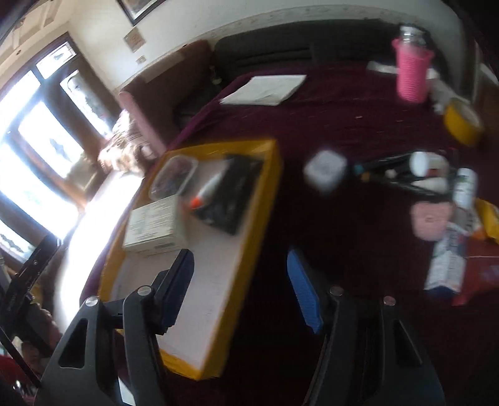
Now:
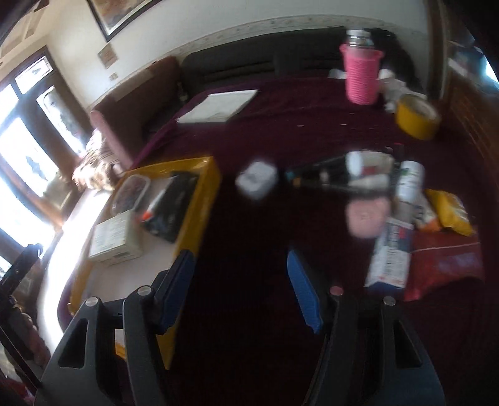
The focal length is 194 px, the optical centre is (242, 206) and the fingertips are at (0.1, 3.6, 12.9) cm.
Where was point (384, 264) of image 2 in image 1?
[447, 268]
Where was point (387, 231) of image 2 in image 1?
[449, 236]
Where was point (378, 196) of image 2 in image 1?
[442, 200]
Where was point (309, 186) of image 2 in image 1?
[377, 183]
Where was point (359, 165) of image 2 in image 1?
[424, 166]
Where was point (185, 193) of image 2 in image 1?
[246, 179]
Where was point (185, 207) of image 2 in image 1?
[247, 194]
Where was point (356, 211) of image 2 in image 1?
[421, 213]
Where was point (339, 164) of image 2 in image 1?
[401, 163]
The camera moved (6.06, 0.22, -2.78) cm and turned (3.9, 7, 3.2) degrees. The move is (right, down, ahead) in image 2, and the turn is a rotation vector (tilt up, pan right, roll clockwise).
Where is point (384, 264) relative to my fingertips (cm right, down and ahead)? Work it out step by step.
In image 1: (447, 268)
Lens distortion: too large to triangulate
Depth by eye ~ 16.7 cm
Right of the camera ~ 16.1 cm
Down from the camera ~ 6.5 cm
From the fingertips = (right, down, depth) - fingertips = (16.1, 6.5, 16.7) - (0.1, 3.6, 12.9) = (16.0, 2.9, 3.8) cm
If I closed now, would that point be between the fingertips? no
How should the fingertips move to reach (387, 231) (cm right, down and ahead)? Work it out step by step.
In image 1: (449, 236)
Lens distortion: too large to triangulate
Depth by eye ~ 18.9 cm
Right of the camera ~ 18.1 cm
Down from the camera ~ 3.1 cm
From the fingertips = (right, down, depth) - fingertips = (18.1, 3.1, 18.9) - (0.1, 3.6, 12.9) = (18.0, -0.5, 6.0) cm
If I closed now, would that point be between the fingertips? no
